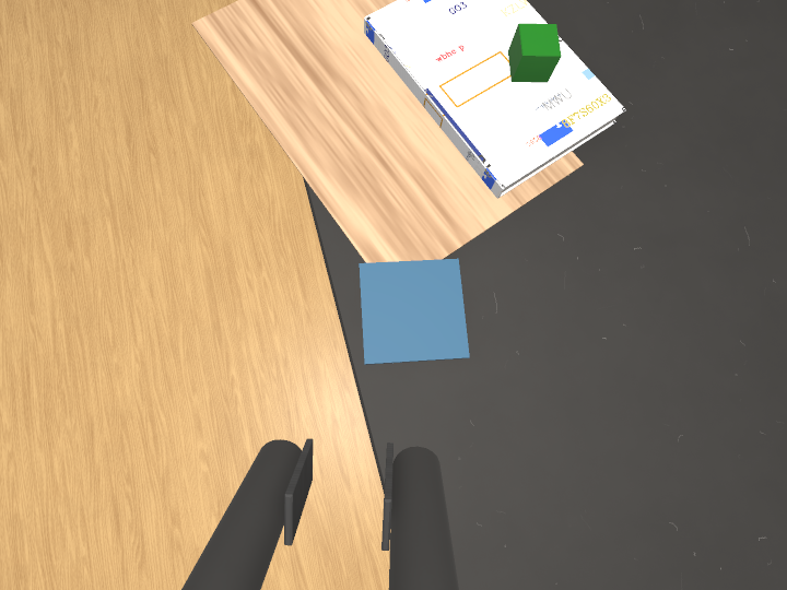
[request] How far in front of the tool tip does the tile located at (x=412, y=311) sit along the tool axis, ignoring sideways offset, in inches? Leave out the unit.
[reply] 9.6
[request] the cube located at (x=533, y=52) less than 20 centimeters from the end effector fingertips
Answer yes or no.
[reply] no
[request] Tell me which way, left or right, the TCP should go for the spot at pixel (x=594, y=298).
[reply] right
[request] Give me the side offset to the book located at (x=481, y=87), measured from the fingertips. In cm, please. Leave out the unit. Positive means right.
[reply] 8.1
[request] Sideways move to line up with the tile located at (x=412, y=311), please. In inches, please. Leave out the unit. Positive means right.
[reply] 0.9
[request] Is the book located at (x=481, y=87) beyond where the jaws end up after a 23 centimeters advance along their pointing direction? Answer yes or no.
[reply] yes
